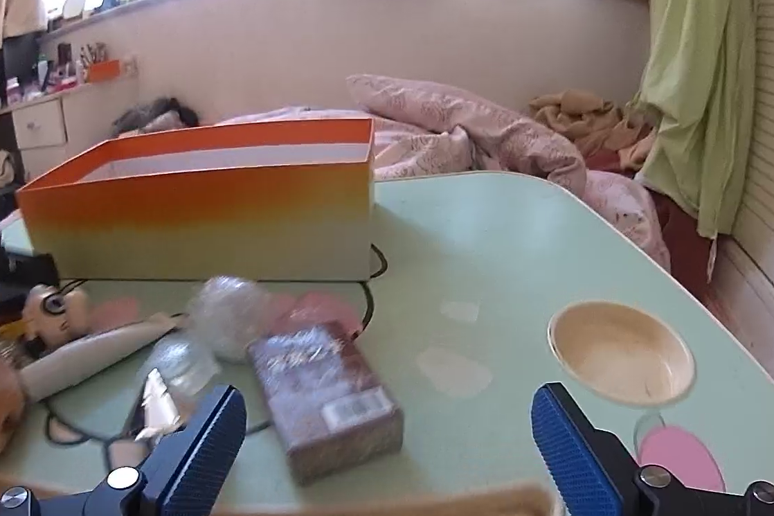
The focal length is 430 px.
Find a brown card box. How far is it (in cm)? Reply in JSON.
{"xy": [334, 415], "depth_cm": 13.1}
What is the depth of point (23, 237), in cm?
29.3
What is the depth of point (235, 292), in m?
0.168
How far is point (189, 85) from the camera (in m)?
1.372
